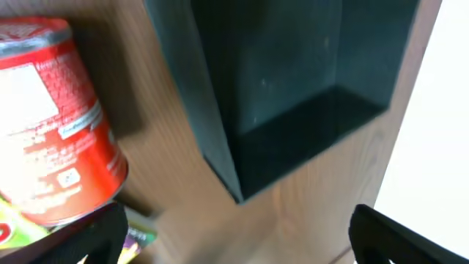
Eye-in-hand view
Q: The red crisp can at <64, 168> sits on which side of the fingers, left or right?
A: left
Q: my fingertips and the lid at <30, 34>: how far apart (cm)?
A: 11.8
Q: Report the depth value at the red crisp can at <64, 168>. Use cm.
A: 12.7
